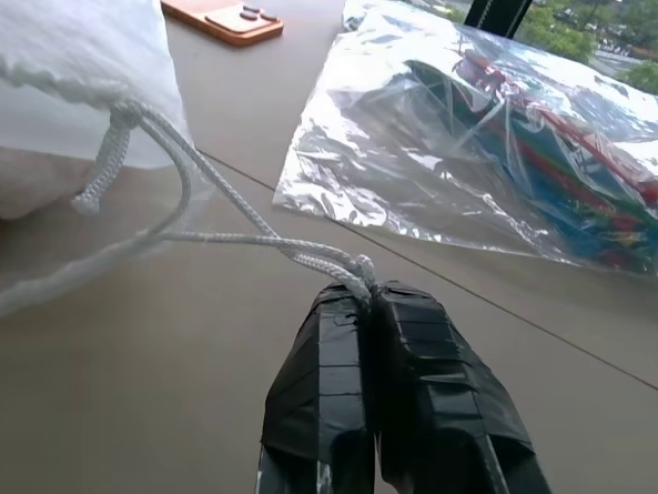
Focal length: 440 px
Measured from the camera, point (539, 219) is 26.4 cm away.
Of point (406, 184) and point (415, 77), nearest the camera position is point (406, 184).
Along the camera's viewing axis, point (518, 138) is 27.4 cm out.
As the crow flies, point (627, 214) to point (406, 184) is 12.5 cm.
